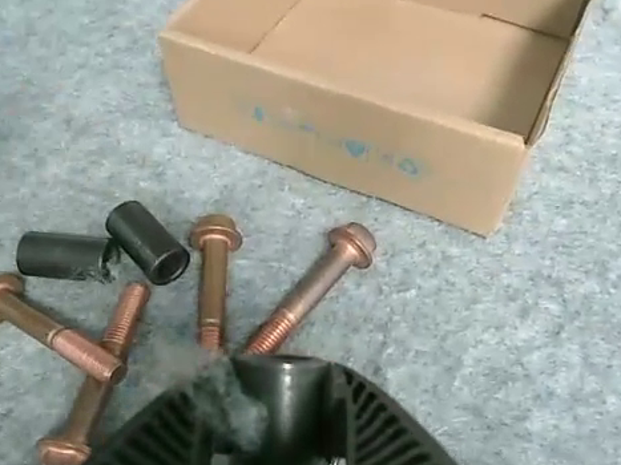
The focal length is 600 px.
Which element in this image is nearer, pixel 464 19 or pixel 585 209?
pixel 585 209

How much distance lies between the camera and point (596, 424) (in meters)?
0.197

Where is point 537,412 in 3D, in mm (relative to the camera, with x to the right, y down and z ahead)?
(77, 61, 200)

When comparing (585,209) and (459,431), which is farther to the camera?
(585,209)

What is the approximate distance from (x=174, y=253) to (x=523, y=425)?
13.7cm

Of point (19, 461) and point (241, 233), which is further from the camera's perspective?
point (241, 233)

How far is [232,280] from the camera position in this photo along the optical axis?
233 mm

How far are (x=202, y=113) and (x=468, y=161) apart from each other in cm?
12.0

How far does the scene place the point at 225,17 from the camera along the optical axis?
28.7 cm

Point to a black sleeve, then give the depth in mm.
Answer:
[274, 456], 115 mm

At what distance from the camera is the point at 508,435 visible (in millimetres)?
195

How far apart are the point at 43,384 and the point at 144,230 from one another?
6.5cm

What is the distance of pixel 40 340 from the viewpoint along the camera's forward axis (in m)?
0.209

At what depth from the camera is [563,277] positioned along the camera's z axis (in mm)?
234

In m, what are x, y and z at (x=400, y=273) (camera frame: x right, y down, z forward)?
(0.036, 0.016, 0.235)

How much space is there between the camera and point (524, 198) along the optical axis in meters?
0.259

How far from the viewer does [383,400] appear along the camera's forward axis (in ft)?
0.366

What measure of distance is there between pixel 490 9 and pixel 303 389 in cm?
27.6
